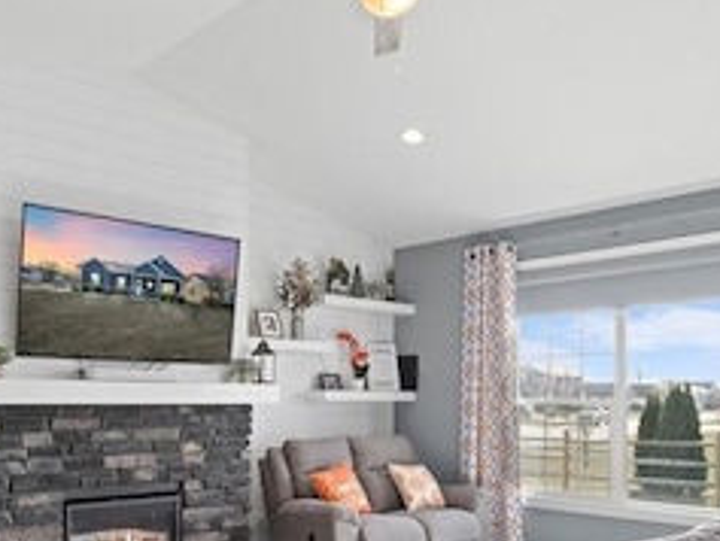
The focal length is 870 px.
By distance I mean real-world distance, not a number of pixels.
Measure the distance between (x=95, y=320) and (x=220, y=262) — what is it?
0.90 m

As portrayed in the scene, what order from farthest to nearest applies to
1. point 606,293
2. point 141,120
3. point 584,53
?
1. point 606,293
2. point 141,120
3. point 584,53

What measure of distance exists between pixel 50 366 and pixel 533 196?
10.6 feet

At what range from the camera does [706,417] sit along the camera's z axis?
576 cm

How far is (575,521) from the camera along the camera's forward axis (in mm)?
6042

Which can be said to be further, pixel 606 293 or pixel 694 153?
pixel 606 293

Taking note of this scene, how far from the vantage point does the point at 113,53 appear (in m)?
4.56

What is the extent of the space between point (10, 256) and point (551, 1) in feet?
9.40

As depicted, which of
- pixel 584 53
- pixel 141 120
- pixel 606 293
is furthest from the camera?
pixel 606 293

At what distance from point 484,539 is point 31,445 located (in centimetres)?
319

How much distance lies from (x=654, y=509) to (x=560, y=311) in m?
1.56

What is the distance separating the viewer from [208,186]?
213 inches

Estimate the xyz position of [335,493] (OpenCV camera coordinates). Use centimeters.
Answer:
(-17, 149, 558)

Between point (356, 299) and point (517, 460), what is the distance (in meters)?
1.69

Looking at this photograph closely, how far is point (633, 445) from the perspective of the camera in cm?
604

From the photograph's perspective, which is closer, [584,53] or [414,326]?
[584,53]

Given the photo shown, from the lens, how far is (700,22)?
400cm

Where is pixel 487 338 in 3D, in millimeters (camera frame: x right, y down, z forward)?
(911, 529, 6395)

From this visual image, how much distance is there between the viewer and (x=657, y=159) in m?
5.18

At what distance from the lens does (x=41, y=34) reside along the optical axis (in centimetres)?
422

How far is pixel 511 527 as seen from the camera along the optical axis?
6060 millimetres

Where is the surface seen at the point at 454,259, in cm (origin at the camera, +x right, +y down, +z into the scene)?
(70, -4, 682)

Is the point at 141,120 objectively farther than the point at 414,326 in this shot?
No
